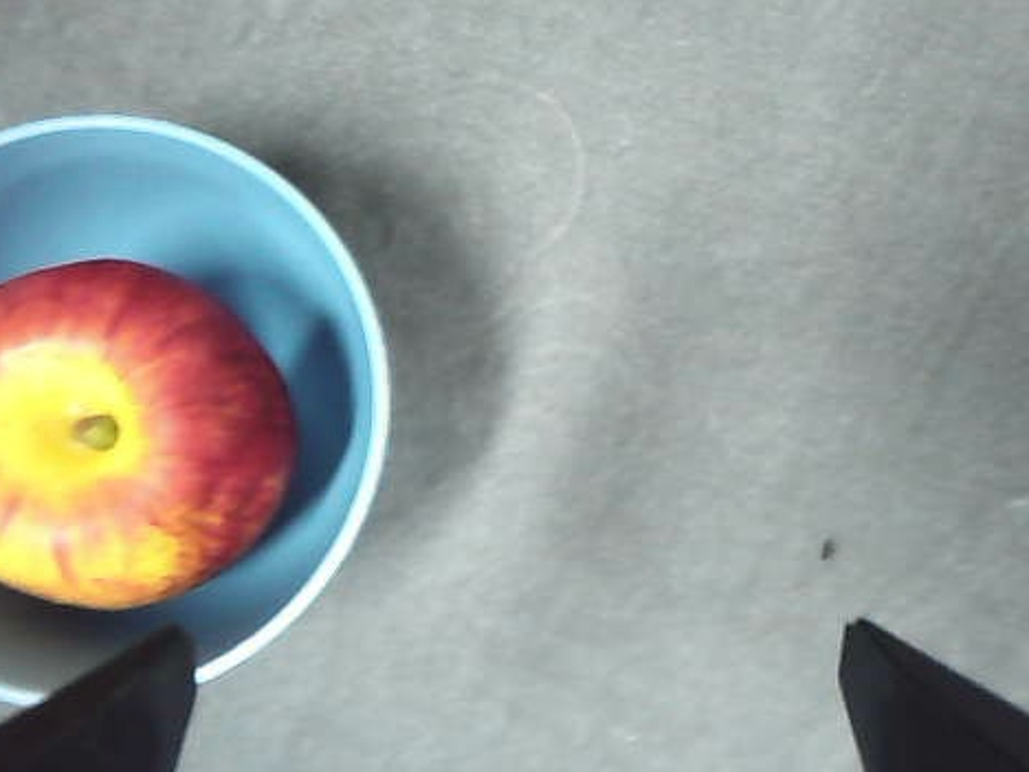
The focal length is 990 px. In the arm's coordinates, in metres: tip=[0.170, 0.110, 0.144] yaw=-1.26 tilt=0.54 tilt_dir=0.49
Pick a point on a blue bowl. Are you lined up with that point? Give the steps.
Blue bowl: pixel (78, 188)
Going straight down, the gripper lands at: (571, 618)
Gap right in the picture ≈ -0.111 m
Gap up in the picture ≈ 0.097 m
Picture right, in the arm's axes = (cos(yaw), sin(yaw)) = (cos(-1.26), sin(-1.26)) = (0.306, -0.952)
Picture up, in the arm's axes = (-sin(yaw), cos(yaw)) = (0.952, 0.306)
Move = gap right × picture right + gap up × picture up = -0.111 × (0.306, -0.952) + 0.097 × (0.952, 0.306) = (0.058, 0.135) m
Target = tip + move = (0.170, 0.110) + (0.058, 0.135) = (0.228, 0.245) m
Length of the move = √(0.058² + 0.135²) = 0.147 m
Lined up (within 0.02 m)? 0.147 ≥ 0.02, so no
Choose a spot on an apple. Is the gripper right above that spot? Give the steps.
Apple: pixel (102, 447)
Going straight down, the gripper lands at: (571, 618)
Gap right in the picture ≈ -0.088 m
Gap up in the picture ≈ 0.034 m
Picture right, in the arm's axes = (cos(yaw), sin(yaw)) = (cos(-1.26), sin(-1.26)) = (0.306, -0.952)
Picture up, in the arm's axes = (-sin(yaw), cos(yaw)) = (0.952, 0.306)
Move = gap right × picture right + gap up × picture up = -0.088 × (0.306, -0.952) + 0.034 × (0.952, 0.306) = (0.005, 0.094) m
Target = tip + move = (0.170, 0.110) + (0.005, 0.094) = (0.175, 0.204) m
Length of the move = √(0.005² + 0.094²) = 0.094 m
Lined up (within 0.02 m)? 0.094 ≥ 0.02, so no
